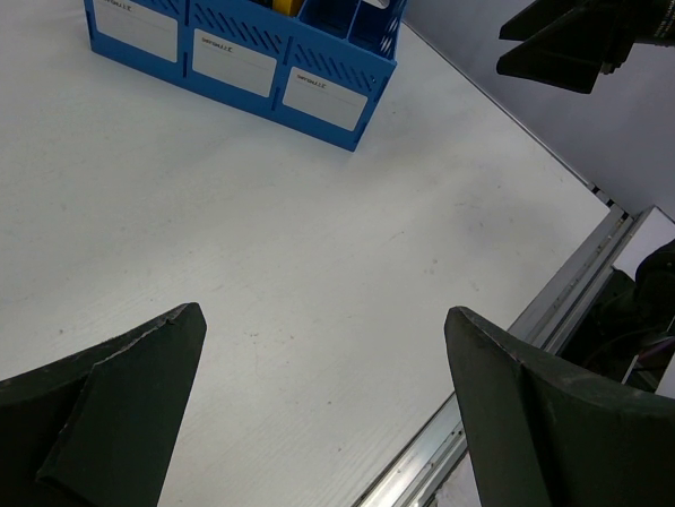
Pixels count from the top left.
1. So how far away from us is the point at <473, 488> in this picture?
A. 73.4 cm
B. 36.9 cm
B. 36.9 cm
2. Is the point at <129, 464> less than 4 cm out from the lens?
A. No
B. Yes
A. No
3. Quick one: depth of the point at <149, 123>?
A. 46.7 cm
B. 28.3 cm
A. 46.7 cm
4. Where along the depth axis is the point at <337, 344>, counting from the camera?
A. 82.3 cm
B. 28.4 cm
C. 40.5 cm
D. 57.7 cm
C. 40.5 cm
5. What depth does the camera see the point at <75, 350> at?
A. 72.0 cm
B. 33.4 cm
B. 33.4 cm
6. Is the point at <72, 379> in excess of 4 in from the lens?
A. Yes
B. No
B. No
